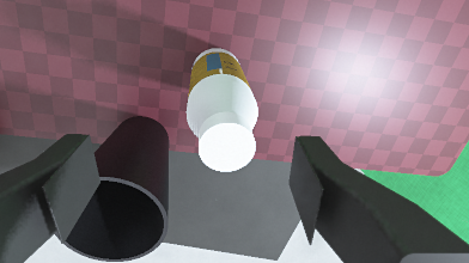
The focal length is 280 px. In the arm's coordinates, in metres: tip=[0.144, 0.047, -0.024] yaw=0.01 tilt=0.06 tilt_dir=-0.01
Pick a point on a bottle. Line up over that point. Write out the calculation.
Bottle: at (223, 106)
Where the gripper would land: (197, 97)
Error right in the picture ≈ 0.015 m
Error up in the picture ≈ 0.001 m
Picture right, in the arm's axes = (cos(yaw), sin(yaw)) = (cos(0.01), sin(0.01)) = (1.000, 0.010)
Picture up, in the arm's axes = (-sin(yaw), cos(yaw)) = (-0.010, 1.000)
Move = error right × picture right + error up × picture up = 0.015 × (1.000, 0.010) + 0.001 × (-0.010, 1.000) = (0.015, 0.001) m
Target = tip + move = (0.144, 0.047) + (0.015, 0.001) = (0.159, 0.048) m
Distance to move = √(0.015² + 0.001²) = 0.015 m
Lined up to begin with (within 0.02 m)? 0.015 < 0.02, so yes
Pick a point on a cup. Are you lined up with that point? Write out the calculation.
Cup: at (123, 207)
Where the gripper would land: (197, 97)
Error right in the picture ≈ -0.070 m
Error up in the picture ≈ -0.117 m
Picture right, in the arm's axes = (cos(yaw), sin(yaw)) = (cos(0.01), sin(0.01)) = (1.000, 0.010)
Picture up, in the arm's axes = (-sin(yaw), cos(yaw)) = (-0.010, 1.000)
Move = error right × picture right + error up × picture up = -0.070 × (1.000, 0.010) + (-0.117) × (-0.010, 1.000) = (-0.069, -0.118) m
Target = tip + move = (0.144, 0.047) + (-0.069, -0.118) = (0.075, -0.071) m
Distance to move = √((-0.069)² + (-0.118)²) = 0.137 m
Lined up (within 0.02 m)? 0.137 ≥ 0.02, so no
